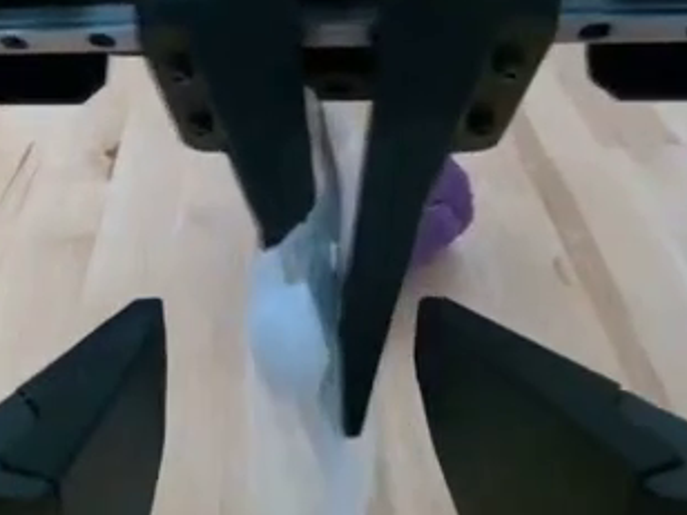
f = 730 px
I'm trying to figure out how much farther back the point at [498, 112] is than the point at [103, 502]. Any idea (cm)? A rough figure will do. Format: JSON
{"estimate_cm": 9}
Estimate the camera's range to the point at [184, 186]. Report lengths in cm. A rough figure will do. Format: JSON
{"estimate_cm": 37}
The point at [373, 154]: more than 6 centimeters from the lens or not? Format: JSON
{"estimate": true}
